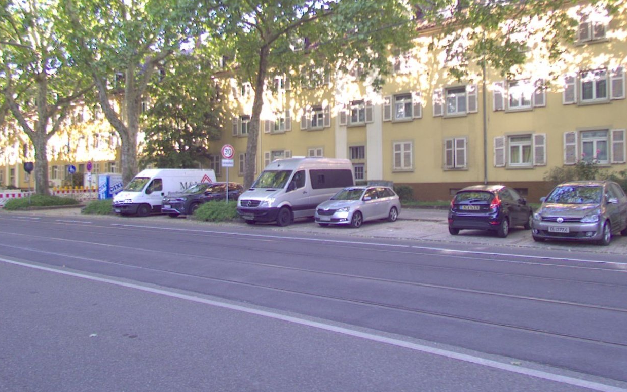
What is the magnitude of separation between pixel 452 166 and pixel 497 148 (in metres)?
2.56

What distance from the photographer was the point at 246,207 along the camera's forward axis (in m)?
19.0

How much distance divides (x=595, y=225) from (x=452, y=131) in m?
17.0

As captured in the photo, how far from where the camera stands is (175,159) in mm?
36513

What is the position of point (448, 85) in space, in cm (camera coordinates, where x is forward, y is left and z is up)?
(2870, -775, 612)

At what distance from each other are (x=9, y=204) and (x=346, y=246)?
102 ft

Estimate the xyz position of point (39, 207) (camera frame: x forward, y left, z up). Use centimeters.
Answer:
(3345, 1811, -75)

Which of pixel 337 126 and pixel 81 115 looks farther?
pixel 81 115

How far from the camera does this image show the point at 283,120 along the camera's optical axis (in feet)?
121

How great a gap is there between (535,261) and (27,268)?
9255 millimetres

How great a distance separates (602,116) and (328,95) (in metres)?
16.5

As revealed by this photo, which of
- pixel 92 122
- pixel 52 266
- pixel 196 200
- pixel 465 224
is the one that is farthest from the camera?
pixel 92 122

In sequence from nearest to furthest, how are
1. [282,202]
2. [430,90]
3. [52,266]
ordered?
1. [52,266]
2. [282,202]
3. [430,90]

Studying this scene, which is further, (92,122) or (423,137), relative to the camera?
(92,122)

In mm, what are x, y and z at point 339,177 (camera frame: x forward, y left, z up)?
(21684, -1136, 787)

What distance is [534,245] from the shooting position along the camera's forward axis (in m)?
13.0

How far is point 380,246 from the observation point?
11.9 m

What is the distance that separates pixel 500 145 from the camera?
88.4 ft

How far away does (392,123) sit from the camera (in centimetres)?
3098

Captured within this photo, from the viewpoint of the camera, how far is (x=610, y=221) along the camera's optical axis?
12.7 meters

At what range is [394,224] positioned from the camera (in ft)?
64.2

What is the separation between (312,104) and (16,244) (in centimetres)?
2441

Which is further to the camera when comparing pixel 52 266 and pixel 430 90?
pixel 430 90
